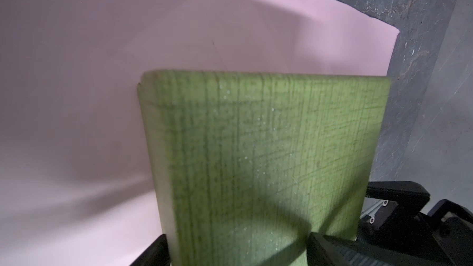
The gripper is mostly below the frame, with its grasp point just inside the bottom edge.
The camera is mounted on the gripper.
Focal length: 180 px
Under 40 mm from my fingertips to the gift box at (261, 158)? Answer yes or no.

no

